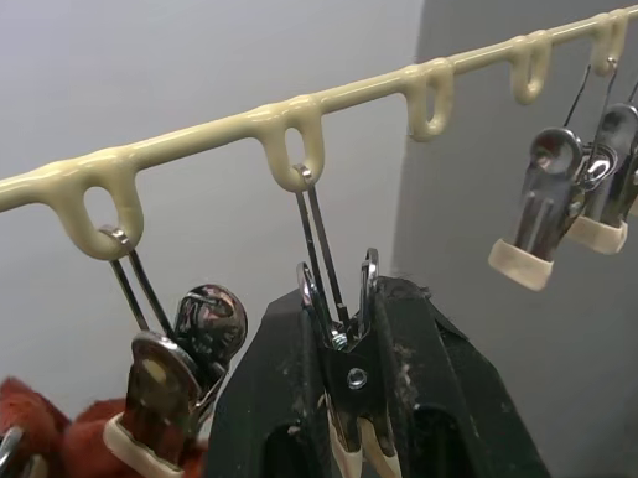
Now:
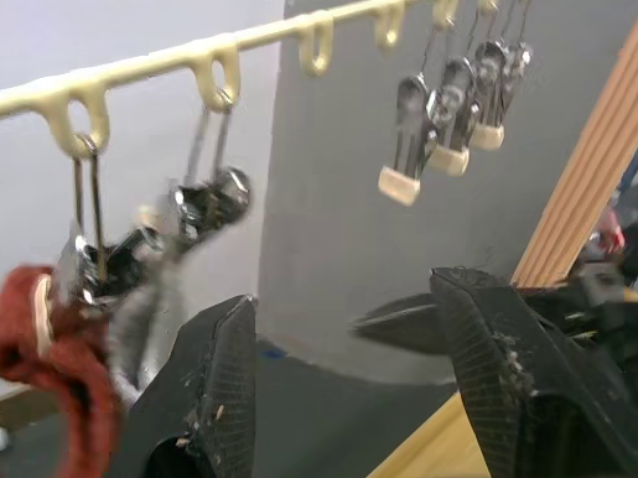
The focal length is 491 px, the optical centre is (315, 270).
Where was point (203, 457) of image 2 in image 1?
on the gripper
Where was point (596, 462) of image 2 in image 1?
on the gripper
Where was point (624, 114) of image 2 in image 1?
out of view
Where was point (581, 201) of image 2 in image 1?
out of view
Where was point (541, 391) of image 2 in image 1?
on the gripper
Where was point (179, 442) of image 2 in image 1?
on the gripper
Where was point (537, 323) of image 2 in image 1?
on the gripper
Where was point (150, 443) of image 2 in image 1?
on the gripper
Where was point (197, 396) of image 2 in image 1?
on the gripper
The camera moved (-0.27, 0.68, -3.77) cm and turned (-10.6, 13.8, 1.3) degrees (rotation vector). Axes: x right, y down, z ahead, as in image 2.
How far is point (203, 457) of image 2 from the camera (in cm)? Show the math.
Same point in image 1: it moves with the camera, so can't triangulate
Estimated depth ~ 6.6 cm
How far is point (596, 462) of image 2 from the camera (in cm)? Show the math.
Same point in image 1: it moves with the camera, so can't triangulate
Estimated depth ~ 6.4 cm
